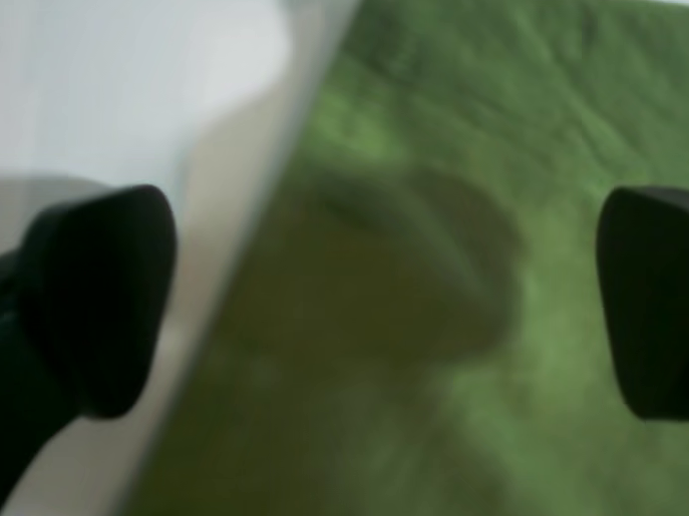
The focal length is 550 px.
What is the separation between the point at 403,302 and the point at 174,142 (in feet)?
0.20

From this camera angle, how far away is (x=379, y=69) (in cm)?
12.9

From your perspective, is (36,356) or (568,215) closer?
(36,356)

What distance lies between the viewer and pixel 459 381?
0.382 feet

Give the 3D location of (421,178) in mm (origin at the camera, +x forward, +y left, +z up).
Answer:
(126, -18, 19)

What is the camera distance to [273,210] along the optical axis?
0.12 meters

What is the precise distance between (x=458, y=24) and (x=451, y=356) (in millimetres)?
82

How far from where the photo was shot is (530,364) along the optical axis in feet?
0.39

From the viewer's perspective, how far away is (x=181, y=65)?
125 millimetres

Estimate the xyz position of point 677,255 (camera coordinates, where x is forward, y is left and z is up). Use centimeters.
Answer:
(7.1, -4.6, 0.0)

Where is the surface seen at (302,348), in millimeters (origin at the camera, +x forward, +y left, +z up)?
(116, 8, -19)

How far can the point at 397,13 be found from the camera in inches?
5.20

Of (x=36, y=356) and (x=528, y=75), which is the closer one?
(x=36, y=356)

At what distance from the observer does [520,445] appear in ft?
0.38

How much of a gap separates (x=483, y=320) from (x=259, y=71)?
0.249 ft

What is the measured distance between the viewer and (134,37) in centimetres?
12.5

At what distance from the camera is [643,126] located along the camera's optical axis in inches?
5.38

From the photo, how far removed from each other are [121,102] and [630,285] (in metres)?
0.11

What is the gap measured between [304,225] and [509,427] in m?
0.06

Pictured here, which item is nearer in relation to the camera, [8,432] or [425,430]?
[8,432]

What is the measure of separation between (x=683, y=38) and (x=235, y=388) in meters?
0.15
